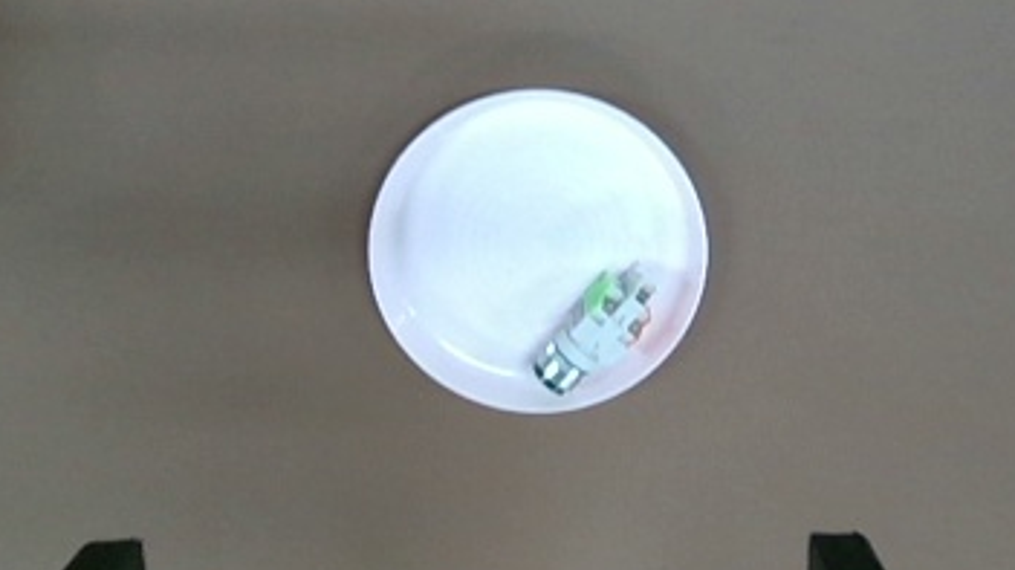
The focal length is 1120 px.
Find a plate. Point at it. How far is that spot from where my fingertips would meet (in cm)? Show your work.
Where the fingertips would meet: pixel (479, 557), depth ≈ 16.4 cm
Plate: pixel (524, 195), depth ≈ 61.4 cm
Ahead = object depth - fingertip depth = 61.4 - 16.4 = 45.0 cm
Right of the fingertips ≈ -0.4 cm
Down from the fingertips ≈ -3.5 cm
Distance = sqrt(ahead^2 + right^2 + down^2) = sqrt(45.0^2 + (-0.4)^2 + (-3.5)^2) = 45.1 cm
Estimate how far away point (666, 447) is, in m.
0.656
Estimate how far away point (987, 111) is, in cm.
60.7
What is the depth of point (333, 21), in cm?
59.7
